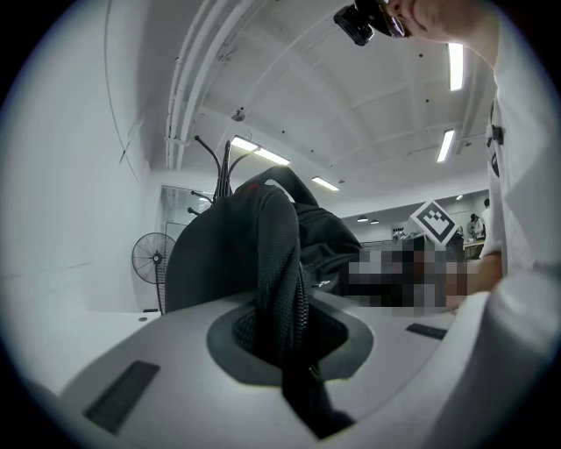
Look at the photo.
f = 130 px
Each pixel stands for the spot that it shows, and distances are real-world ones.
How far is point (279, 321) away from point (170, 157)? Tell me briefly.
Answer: The 3D distance between point (279, 321) and point (170, 157) comes to 9.6 ft.
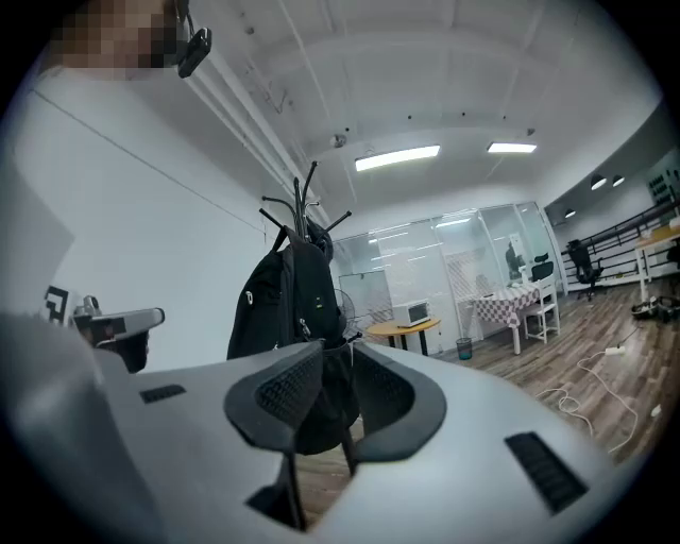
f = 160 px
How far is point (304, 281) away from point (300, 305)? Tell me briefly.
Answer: The 3D distance between point (304, 281) and point (300, 305) comes to 0.2 ft.
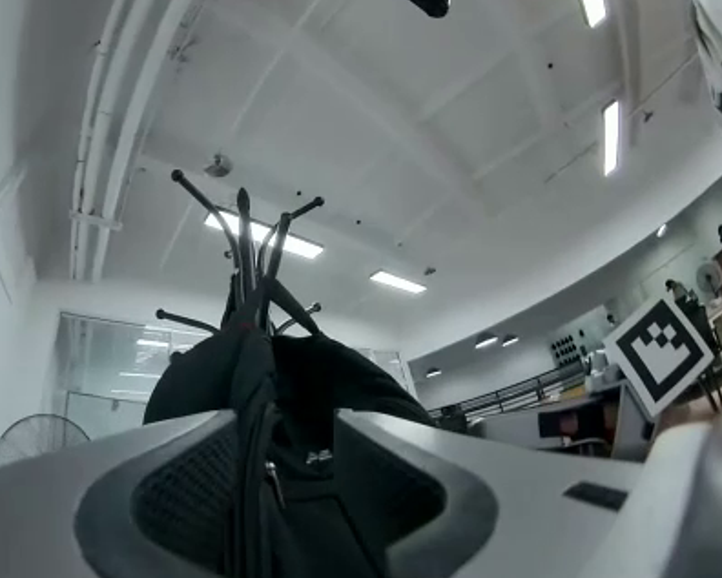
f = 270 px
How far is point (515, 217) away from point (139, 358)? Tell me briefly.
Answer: The 3D distance between point (515, 217) and point (139, 358) comes to 18.3 ft.
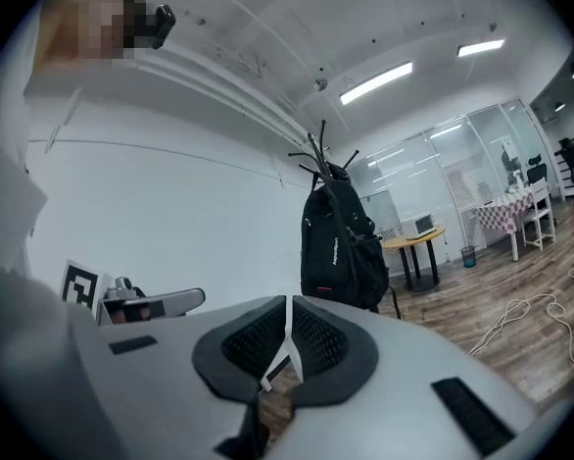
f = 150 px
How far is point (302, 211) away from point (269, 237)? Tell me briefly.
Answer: The 3D distance between point (302, 211) and point (269, 237) comes to 3.1 ft.
